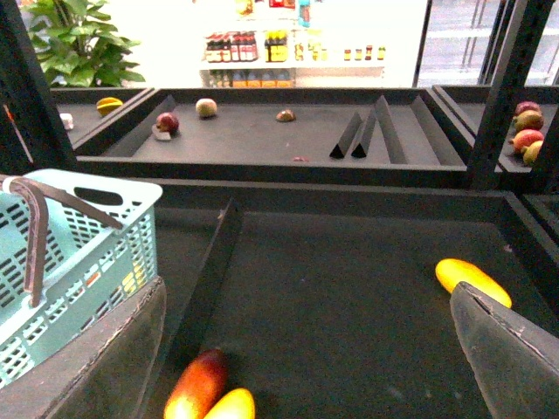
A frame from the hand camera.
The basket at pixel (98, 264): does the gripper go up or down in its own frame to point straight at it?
down
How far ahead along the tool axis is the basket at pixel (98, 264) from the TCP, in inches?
around 11.0 inches
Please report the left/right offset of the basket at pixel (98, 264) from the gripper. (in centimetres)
left 24.5 centimetres
